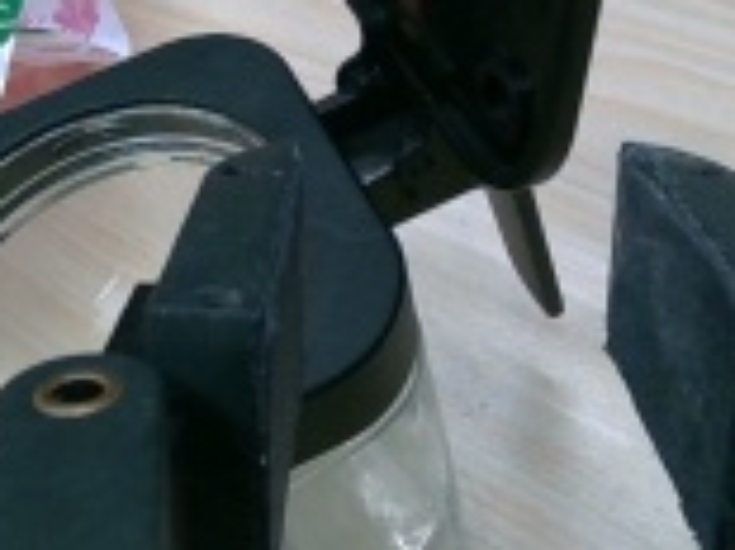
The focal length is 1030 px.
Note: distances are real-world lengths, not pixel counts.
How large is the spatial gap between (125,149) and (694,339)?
4.22 inches

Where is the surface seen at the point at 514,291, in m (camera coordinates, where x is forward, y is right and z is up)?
(0.226, 0.032, -0.003)

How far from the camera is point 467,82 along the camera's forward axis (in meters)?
0.13

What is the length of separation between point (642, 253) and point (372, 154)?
0.197ft

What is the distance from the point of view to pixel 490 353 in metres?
0.22

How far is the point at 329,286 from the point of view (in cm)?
13.4

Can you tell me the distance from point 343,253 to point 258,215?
4.9cm

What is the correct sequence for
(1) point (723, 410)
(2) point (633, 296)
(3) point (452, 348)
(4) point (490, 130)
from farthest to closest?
(3) point (452, 348) > (4) point (490, 130) > (2) point (633, 296) > (1) point (723, 410)

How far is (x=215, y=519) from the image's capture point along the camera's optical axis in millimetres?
78

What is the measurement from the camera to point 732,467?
0.255 ft

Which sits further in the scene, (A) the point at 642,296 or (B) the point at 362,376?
(B) the point at 362,376

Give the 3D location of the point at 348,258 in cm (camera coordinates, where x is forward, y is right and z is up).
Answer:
(13.6, -0.2, 0.2)

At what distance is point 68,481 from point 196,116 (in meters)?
0.10

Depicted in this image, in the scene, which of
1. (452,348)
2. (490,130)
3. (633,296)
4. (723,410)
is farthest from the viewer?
(452,348)

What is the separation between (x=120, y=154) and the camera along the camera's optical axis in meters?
0.17

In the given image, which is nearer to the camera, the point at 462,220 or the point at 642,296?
the point at 642,296

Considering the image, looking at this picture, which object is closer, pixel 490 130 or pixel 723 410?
pixel 723 410

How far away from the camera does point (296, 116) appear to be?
0.503ft

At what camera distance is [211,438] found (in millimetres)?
75

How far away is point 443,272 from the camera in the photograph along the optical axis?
0.23 meters

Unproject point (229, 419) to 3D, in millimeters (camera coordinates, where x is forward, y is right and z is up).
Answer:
(75, -10, -10)

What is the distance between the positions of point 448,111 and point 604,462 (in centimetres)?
9.4
